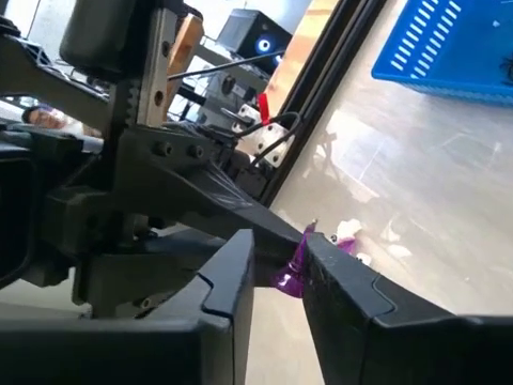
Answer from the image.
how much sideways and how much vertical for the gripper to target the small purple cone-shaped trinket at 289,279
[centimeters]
0.3 cm to the right and 1.7 cm down.
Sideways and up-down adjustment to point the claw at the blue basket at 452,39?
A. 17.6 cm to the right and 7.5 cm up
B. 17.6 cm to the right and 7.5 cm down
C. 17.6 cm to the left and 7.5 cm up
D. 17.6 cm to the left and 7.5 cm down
A
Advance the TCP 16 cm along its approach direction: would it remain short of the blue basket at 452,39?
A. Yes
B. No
A
